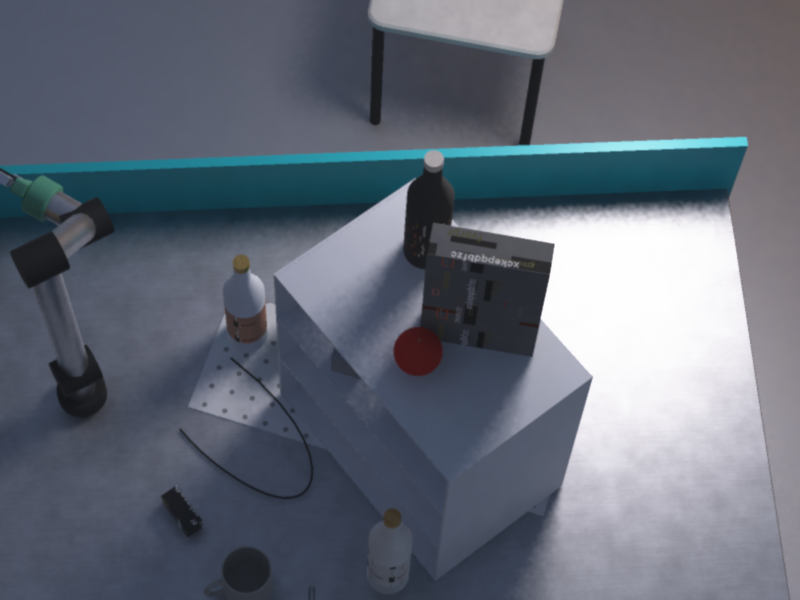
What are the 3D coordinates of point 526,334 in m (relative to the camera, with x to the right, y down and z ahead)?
(0.202, 0.055, 3.215)

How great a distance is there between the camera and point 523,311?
3.144 m

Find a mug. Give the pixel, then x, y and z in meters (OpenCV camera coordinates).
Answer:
(244, 575), at (-0.280, 0.496, 3.623)

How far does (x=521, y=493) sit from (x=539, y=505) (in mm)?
153

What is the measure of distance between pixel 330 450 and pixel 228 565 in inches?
11.75

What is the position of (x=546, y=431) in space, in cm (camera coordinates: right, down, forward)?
(24.3, 21.8, 334.4)

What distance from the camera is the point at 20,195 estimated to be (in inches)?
138.00

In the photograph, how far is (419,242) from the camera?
3271 mm

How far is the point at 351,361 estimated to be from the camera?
3273 mm

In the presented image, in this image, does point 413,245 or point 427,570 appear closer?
point 413,245

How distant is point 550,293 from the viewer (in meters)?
3.897

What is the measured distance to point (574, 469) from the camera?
373.7 cm

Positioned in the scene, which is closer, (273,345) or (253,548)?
(253,548)

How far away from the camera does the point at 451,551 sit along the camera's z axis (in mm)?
3543

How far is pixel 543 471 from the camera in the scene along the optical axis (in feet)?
11.621

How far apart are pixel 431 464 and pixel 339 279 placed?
347 millimetres

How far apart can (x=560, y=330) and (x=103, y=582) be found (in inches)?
38.74
